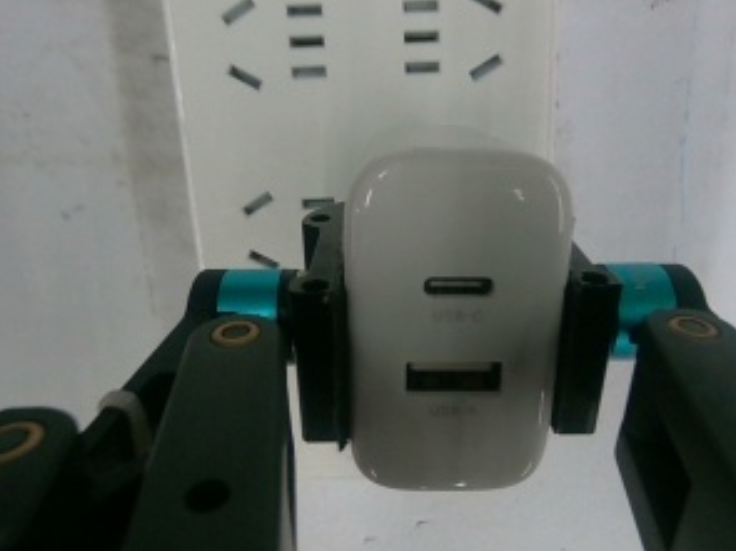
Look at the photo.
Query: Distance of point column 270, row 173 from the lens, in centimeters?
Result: 12.7 centimeters.
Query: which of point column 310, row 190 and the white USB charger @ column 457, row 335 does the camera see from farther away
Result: Point column 310, row 190.
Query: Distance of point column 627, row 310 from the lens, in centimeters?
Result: 7.6 centimeters.
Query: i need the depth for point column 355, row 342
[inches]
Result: 3.1 inches.
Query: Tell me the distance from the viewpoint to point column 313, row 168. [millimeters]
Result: 127 millimeters.
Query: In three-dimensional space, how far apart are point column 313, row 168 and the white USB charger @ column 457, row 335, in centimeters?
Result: 6.5 centimeters.
